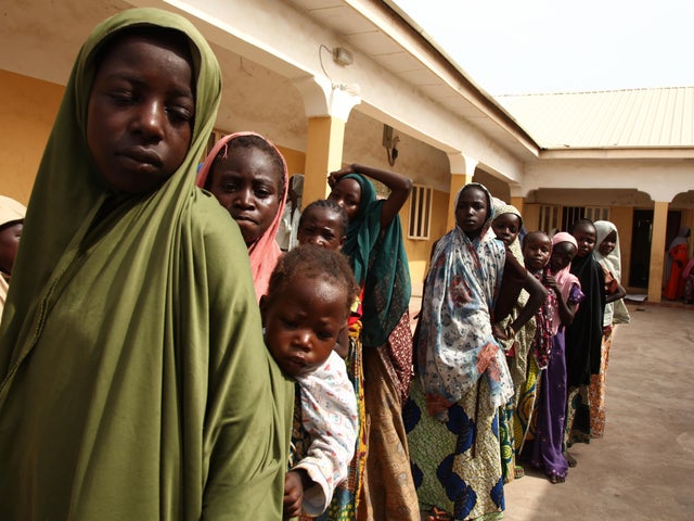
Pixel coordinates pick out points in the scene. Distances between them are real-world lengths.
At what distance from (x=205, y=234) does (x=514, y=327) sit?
265 cm

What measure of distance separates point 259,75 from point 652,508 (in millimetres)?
6238

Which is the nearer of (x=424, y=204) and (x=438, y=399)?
(x=438, y=399)

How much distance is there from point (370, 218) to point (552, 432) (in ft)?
7.70

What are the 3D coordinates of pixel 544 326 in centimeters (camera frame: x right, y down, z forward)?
(133, 44, 358)

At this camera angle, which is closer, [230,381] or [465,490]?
[230,381]

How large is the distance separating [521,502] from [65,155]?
3.25 m

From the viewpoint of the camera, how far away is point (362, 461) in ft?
7.00

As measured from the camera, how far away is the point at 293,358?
1270 millimetres

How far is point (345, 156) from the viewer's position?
359 inches

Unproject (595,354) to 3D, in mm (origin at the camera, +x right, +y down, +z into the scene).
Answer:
(1912, 721, 4078)

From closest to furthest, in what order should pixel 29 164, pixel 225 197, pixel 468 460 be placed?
pixel 225 197 < pixel 468 460 < pixel 29 164

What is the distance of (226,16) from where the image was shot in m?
4.21

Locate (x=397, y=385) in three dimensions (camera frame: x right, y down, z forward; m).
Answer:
(0.23, 0.58, 2.44)

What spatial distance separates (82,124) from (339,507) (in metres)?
1.57

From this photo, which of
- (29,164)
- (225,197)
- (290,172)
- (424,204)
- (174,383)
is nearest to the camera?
(174,383)

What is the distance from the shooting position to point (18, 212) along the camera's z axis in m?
1.87

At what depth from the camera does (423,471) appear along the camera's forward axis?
2.96 metres

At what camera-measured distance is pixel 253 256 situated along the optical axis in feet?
5.05

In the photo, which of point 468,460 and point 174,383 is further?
point 468,460

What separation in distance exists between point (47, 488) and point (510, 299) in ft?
8.25

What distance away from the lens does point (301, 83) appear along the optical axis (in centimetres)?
538

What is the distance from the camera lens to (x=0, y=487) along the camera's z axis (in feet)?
3.11
